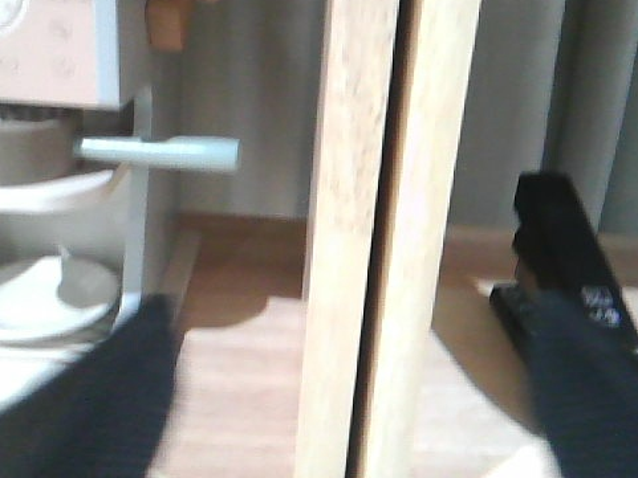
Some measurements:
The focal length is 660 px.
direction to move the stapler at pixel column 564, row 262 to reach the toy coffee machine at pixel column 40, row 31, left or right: left
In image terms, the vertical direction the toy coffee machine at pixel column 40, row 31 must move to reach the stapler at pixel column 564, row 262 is down.
